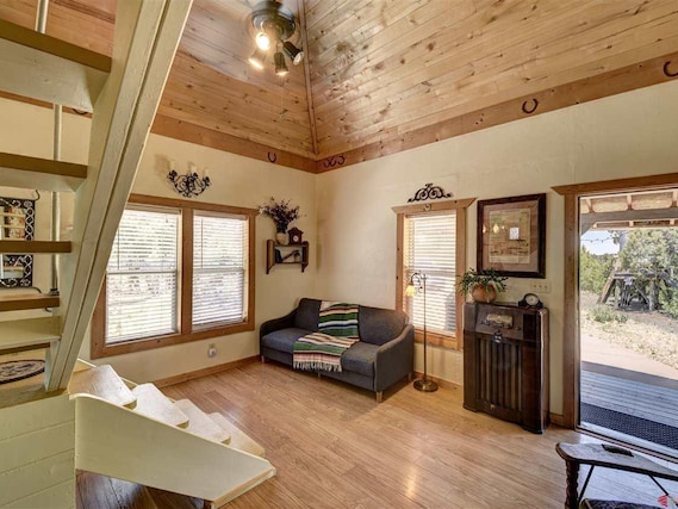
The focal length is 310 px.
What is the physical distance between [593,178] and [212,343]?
4496 millimetres

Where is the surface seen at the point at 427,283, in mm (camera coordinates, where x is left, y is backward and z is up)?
(-1107, -3882, -358)

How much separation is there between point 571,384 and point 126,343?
4449mm

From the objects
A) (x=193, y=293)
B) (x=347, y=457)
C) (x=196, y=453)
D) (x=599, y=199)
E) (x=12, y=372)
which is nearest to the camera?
(x=12, y=372)

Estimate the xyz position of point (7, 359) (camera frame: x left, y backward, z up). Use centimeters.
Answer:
(183, -178, -58)

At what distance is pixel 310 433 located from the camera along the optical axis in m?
2.76

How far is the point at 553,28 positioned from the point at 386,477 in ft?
12.4

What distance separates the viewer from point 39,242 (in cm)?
88

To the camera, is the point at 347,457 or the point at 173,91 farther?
the point at 173,91

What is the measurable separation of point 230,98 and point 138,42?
3.64m

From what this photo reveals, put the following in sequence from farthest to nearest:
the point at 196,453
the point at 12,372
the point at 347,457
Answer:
the point at 347,457 → the point at 196,453 → the point at 12,372

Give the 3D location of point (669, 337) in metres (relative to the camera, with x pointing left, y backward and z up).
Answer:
(-3.23, -2.98, -0.82)

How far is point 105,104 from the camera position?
0.74 metres

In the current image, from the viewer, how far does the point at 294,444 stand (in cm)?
261

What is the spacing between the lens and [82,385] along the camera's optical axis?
69.3 inches

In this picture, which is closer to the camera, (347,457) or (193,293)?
(347,457)

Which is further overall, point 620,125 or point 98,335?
point 98,335

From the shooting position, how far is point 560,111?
2882 millimetres

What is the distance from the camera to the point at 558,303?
9.44 feet

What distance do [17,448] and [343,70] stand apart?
401 centimetres

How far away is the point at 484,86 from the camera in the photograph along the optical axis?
3.16m

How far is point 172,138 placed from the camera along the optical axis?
370cm

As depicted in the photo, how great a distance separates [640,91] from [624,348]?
2658mm
